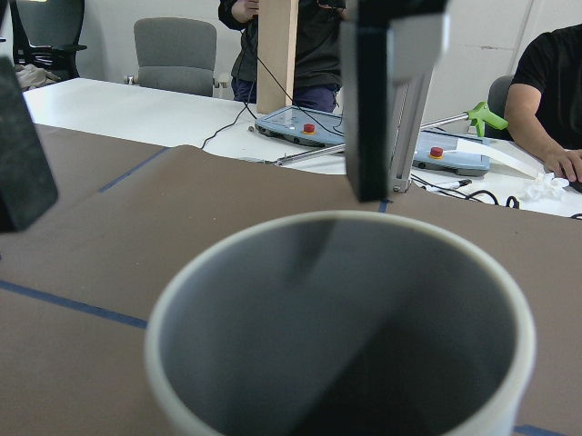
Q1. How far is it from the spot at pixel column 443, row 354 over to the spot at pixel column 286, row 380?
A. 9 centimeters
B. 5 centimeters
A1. B.

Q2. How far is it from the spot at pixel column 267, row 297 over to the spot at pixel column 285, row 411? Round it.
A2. 4 centimeters

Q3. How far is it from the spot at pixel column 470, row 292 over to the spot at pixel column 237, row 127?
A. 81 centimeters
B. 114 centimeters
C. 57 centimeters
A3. B.

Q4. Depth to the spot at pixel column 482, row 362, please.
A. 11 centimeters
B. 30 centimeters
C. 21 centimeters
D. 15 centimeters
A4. A.

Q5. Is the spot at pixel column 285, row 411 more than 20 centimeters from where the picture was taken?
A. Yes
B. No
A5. B.

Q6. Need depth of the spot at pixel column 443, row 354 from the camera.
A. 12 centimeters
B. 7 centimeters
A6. A.

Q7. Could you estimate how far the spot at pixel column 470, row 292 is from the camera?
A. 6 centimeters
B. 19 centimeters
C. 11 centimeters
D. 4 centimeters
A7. C.

